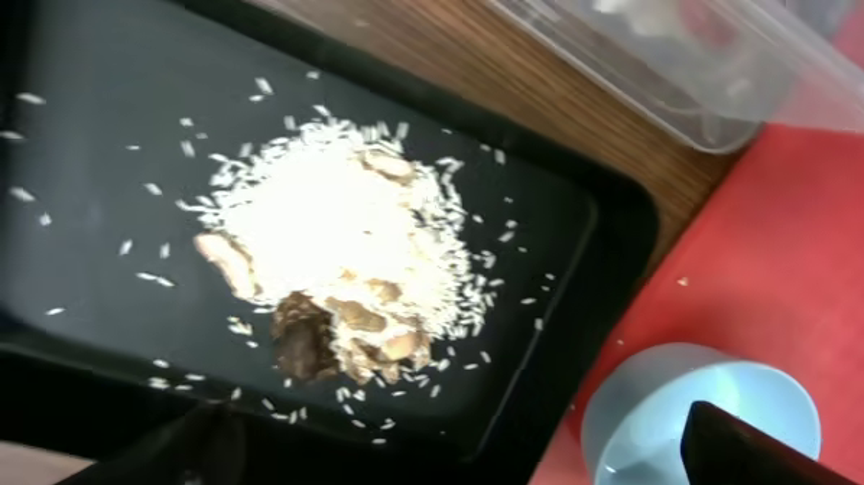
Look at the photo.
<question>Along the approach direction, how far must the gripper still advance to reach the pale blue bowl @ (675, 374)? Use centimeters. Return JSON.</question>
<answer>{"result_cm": 9.9}</answer>
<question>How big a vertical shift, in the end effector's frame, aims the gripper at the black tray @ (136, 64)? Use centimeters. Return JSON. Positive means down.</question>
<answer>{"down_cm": -6.2}</answer>
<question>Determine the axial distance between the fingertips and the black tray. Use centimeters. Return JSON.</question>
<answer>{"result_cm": 12.6}</answer>
